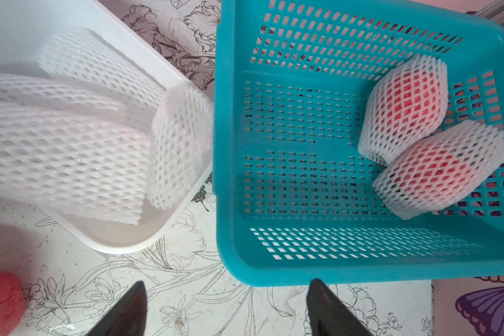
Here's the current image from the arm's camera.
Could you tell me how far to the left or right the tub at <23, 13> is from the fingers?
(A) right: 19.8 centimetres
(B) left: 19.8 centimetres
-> (B)
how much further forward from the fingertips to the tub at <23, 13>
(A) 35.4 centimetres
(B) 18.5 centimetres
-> (B)
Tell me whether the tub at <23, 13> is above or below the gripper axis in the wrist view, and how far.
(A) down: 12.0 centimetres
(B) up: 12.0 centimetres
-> (B)
